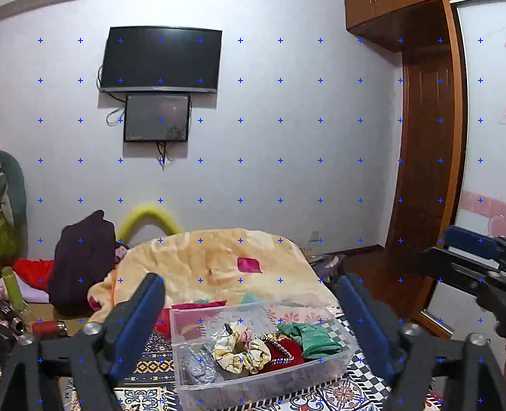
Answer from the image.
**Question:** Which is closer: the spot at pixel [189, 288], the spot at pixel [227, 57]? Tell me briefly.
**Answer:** I'd say the spot at pixel [189, 288].

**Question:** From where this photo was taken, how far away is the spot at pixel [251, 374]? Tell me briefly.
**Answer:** Depth: 11.2 inches.

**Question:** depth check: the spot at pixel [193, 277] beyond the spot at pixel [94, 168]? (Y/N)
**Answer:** N.

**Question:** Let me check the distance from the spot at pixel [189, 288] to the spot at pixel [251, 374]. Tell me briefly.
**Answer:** ~21.2 inches

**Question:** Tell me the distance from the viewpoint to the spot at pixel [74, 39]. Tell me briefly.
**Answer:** Estimated at 43.4 inches.

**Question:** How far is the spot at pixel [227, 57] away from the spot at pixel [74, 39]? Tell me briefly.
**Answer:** About 42.3 inches apart.

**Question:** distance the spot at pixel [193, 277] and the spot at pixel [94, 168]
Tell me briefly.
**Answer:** roughly 42.4 inches

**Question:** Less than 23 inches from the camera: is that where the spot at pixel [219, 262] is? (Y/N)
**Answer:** N.

